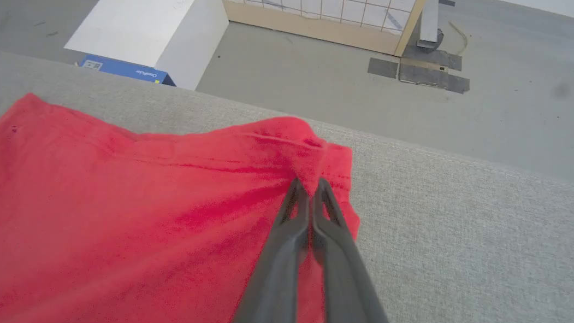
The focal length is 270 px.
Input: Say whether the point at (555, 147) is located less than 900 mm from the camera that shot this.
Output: Yep.
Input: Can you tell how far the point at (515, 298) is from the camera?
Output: 164 mm.
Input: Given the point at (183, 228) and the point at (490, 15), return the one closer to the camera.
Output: The point at (183, 228).
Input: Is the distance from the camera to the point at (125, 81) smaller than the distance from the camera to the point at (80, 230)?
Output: Nope.
